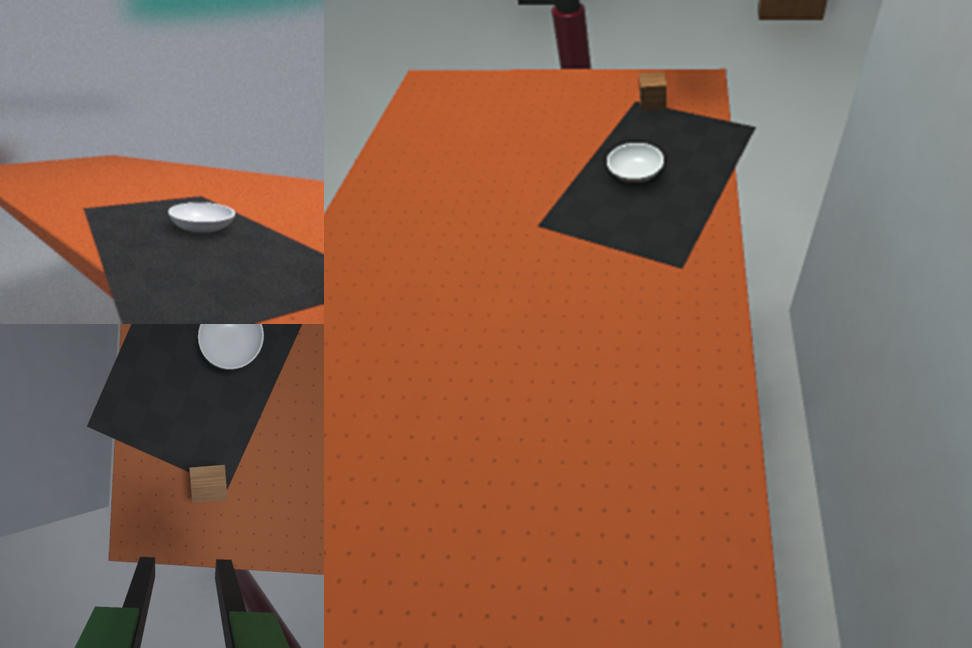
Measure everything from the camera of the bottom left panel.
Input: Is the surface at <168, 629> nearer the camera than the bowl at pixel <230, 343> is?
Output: No
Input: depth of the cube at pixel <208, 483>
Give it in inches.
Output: 13.9 inches
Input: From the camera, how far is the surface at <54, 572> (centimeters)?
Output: 142.5 centimeters
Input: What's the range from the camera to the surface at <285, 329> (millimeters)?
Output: 387 millimeters
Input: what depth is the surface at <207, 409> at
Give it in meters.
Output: 0.405 meters
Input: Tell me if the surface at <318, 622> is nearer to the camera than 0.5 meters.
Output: No
